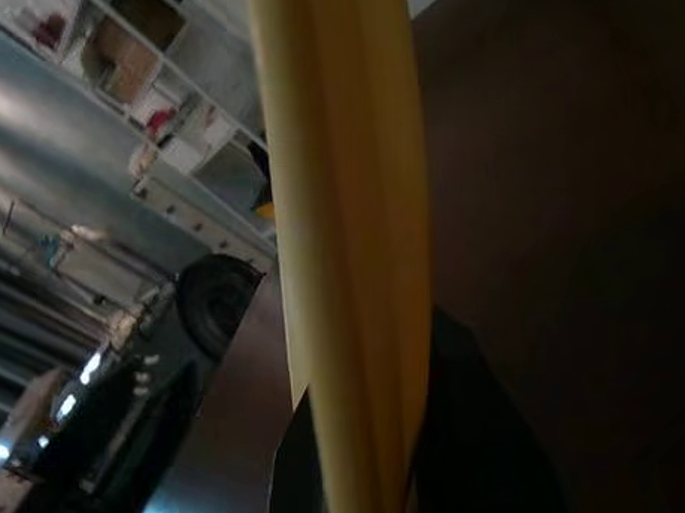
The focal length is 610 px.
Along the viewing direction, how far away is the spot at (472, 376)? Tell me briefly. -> Its depth is about 8.0 centimeters.
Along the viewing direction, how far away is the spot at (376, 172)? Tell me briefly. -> Its depth is about 7.9 centimeters.
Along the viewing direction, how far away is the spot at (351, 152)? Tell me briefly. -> Its depth is about 7.3 centimeters.
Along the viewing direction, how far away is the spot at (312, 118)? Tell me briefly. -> Its depth is about 6.8 centimeters.
